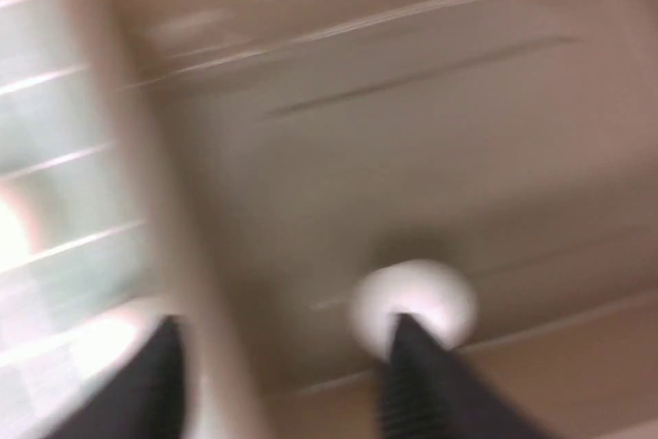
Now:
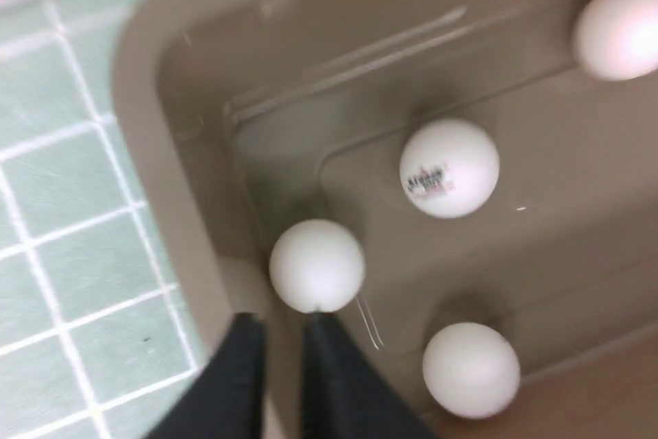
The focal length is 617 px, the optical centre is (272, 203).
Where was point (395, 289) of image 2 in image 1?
[312, 239]
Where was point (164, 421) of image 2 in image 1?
on the gripper
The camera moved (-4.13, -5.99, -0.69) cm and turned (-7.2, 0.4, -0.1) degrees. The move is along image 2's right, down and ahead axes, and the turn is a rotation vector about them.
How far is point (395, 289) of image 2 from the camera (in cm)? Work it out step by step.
Same point in image 1: (312, 239)
Lens distortion: small
Corrected for the turn = (312, 239) rotated by (7.2, -0.4, 0.1) degrees = (308, 161)
Shift in y = 161 - 289 = -128 px
Pixels from centre = 161 - 203 = -42 px
Depth = (focal length * move down - pixels from centre * move ahead) / shift = (617 * (-5.99) - (-42) * (-0.69)) / (-128) = (-3695.83 - 28.98) / (-128) = -3724.81 / (-128) = 29.1 cm
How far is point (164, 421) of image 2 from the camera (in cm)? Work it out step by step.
Same point in image 1: it moves with the camera, so can't triangulate
Estimated depth: about 7.9 cm
